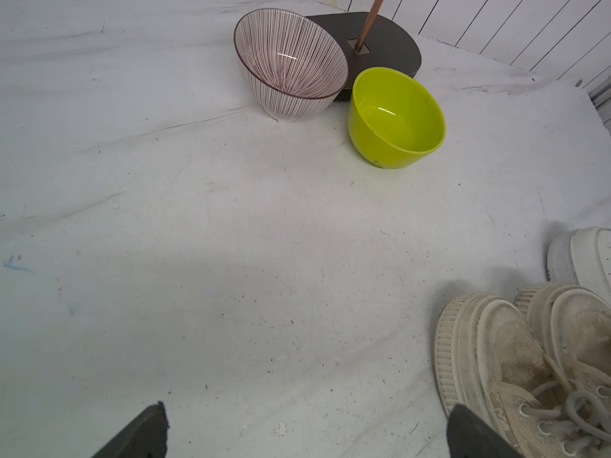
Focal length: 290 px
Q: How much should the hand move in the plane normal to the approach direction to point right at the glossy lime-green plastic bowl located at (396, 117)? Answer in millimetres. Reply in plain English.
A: The in-plane displacement from the gripper axis to the glossy lime-green plastic bowl located at (396, 117) amounts to 124 millimetres to the right and 71 millimetres up.
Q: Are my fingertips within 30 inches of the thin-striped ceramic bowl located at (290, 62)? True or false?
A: true
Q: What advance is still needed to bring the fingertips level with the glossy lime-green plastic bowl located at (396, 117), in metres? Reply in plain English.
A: The remaining forward travel before the fingers are even with the glossy lime-green plastic bowl located at (396, 117) is 0.326 metres.
